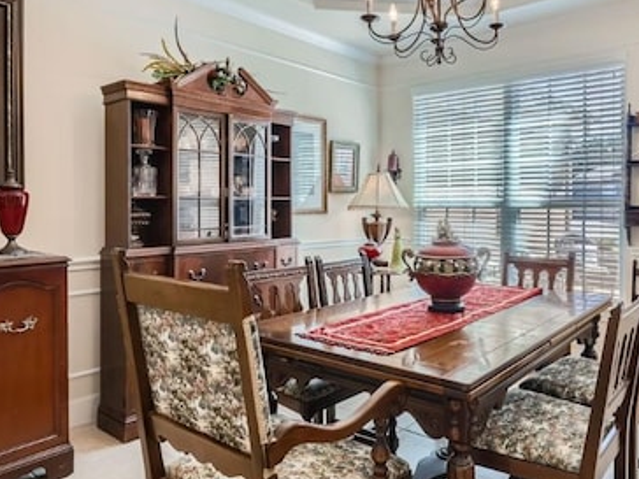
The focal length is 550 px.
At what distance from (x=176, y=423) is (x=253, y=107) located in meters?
2.54

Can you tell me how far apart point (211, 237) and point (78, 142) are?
36.8 inches

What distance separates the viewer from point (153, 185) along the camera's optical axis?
342cm

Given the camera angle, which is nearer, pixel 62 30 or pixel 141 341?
pixel 141 341

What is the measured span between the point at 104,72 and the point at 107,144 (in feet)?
1.47

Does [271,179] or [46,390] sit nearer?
[46,390]

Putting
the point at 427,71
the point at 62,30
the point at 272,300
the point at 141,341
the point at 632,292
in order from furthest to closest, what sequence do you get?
the point at 427,71 > the point at 632,292 > the point at 62,30 > the point at 272,300 > the point at 141,341

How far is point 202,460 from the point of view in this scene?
5.13 ft

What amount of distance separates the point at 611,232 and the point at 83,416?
3709mm

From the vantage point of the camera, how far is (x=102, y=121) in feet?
11.1

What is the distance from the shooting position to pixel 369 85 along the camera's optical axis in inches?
207

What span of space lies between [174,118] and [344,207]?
2.09 metres

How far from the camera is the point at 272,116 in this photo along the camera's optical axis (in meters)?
3.96

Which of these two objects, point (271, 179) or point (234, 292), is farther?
point (271, 179)

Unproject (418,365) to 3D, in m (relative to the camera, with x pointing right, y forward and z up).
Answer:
(0.32, 1.74, -0.39)

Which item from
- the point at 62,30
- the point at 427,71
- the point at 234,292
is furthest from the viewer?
the point at 427,71

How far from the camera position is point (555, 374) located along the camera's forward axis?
2.43m

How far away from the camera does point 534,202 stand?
4360mm

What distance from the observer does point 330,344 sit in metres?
2.01

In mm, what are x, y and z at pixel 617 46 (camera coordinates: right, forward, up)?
(2198, 3743, 1425)

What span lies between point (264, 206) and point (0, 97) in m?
1.64

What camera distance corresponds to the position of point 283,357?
210cm

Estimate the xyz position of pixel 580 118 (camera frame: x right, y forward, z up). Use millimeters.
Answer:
(2031, 4024, 941)
